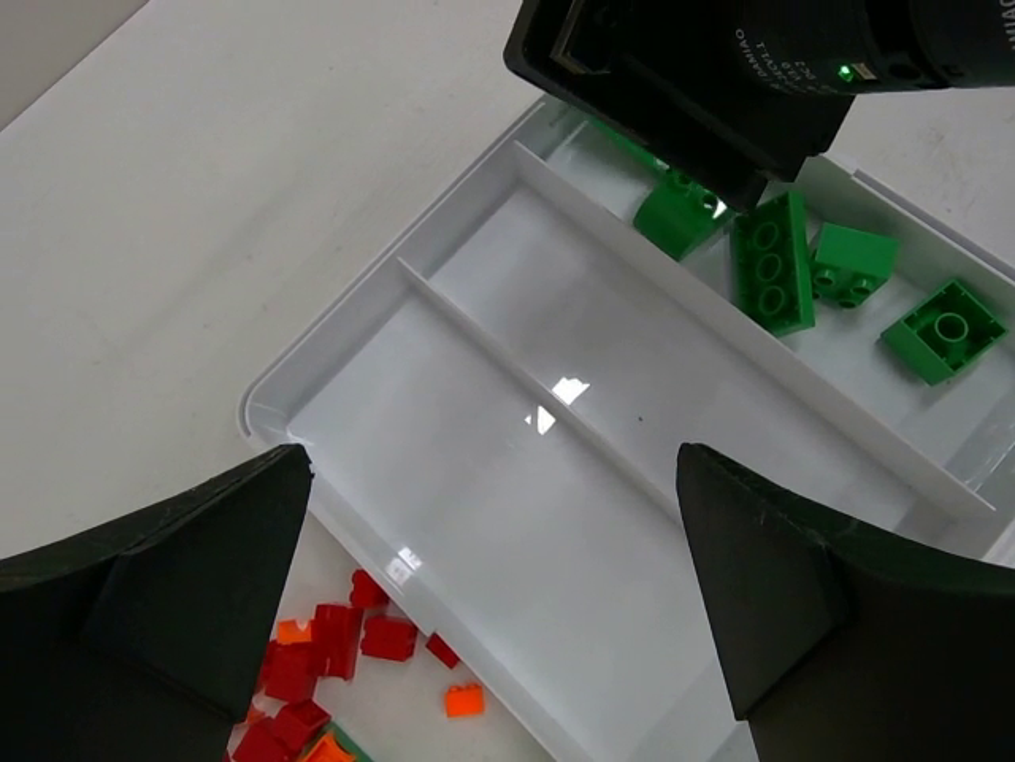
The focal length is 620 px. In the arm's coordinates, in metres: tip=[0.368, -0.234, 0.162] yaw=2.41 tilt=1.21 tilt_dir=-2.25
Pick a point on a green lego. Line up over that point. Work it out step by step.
Green lego: at (949, 329)
Where the gripper would land: (539, 523)
Error right in the picture ≈ 0.183 m
Error up in the picture ≈ 0.078 m
Picture right, in the arm's axes = (cos(yaw), sin(yaw)) = (cos(2.41), sin(2.41)) = (-0.744, 0.668)
Picture up, in the arm's axes = (-sin(yaw), cos(yaw)) = (-0.668, -0.744)
Move = error right × picture right + error up × picture up = 0.183 × (-0.744, 0.668) + 0.078 × (-0.668, -0.744) = (-0.188, 0.064) m
Target = tip + move = (0.368, -0.234) + (-0.188, 0.064) = (0.180, -0.170) m
Length of the move = √((-0.188)² + 0.064²) = 0.199 m
Lined up to begin with (within 0.02 m)? 0.199 ≥ 0.02, so no
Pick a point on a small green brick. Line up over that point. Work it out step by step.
Small green brick: at (854, 261)
Where the gripper would land: (539, 523)
Error right in the picture ≈ 0.141 m
Error up in the picture ≈ 0.104 m
Picture right, in the arm's axes = (cos(yaw), sin(yaw)) = (cos(2.41), sin(2.41)) = (-0.744, 0.668)
Picture up, in the arm's axes = (-sin(yaw), cos(yaw)) = (-0.668, -0.744)
Move = error right × picture right + error up × picture up = 0.141 × (-0.744, 0.668) + 0.104 × (-0.668, -0.744) = (-0.174, 0.017) m
Target = tip + move = (0.368, -0.234) + (-0.174, 0.017) = (0.194, -0.217) m
Length of the move = √((-0.174)² + 0.017²) = 0.175 m
Lined up to begin with (within 0.02 m)? 0.175 ≥ 0.02, so no
